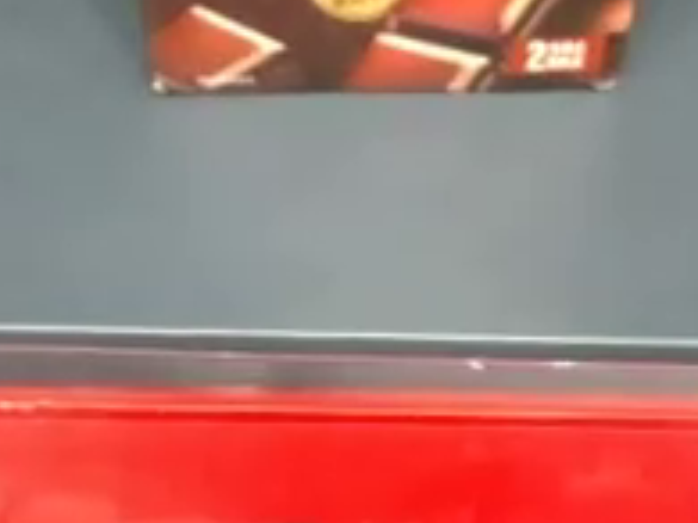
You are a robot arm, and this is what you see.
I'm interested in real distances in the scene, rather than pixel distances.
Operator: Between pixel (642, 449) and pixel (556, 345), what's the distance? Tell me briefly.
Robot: 2.2 centimeters
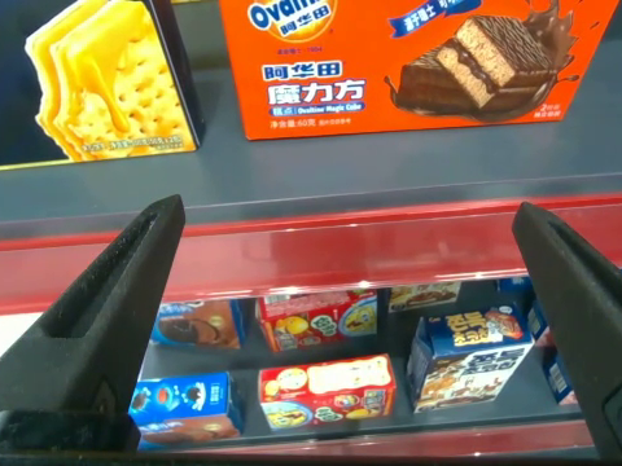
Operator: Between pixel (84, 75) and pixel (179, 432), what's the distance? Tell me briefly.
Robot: 37.6 centimeters
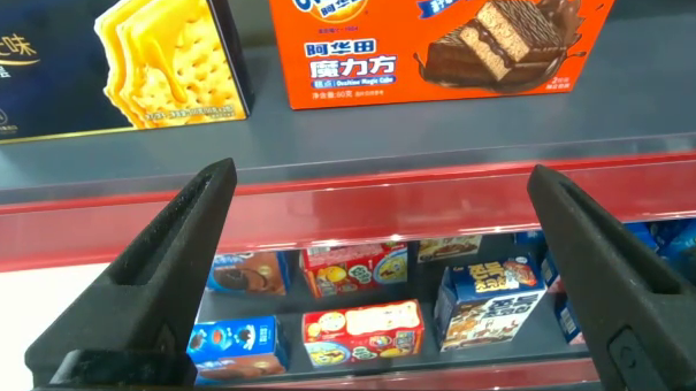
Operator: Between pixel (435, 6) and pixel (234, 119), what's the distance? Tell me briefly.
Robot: 12.6 centimeters
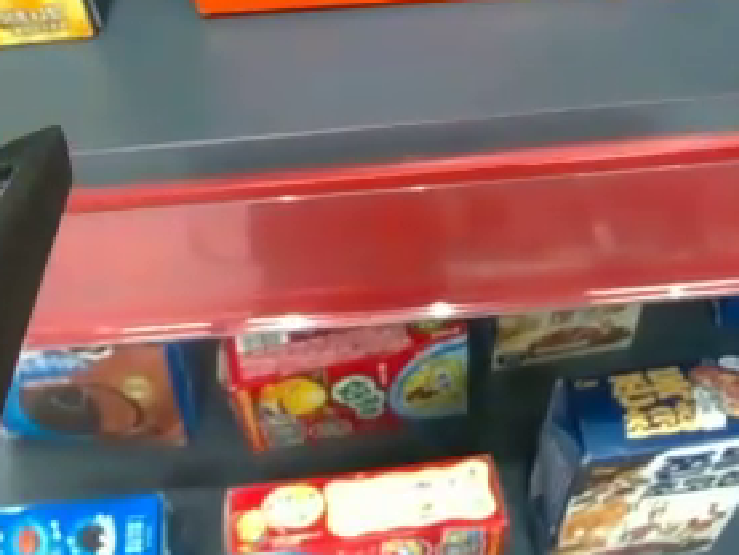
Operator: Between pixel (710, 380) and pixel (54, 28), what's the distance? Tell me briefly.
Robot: 33.7 centimeters
